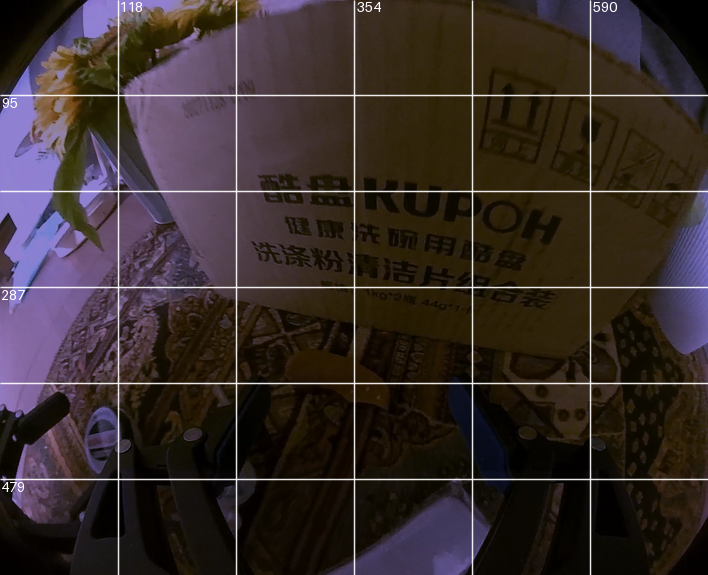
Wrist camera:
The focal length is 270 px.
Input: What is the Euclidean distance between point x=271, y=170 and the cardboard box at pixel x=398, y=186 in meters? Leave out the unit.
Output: 0.043
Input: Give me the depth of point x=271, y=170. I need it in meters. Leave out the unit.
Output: 0.081
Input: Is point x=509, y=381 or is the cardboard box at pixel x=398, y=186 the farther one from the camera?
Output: point x=509, y=381
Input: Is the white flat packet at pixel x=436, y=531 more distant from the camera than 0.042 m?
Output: Yes
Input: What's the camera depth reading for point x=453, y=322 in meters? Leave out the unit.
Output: 0.126
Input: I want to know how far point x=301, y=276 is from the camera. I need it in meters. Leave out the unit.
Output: 0.127
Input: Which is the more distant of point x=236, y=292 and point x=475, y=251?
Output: point x=236, y=292
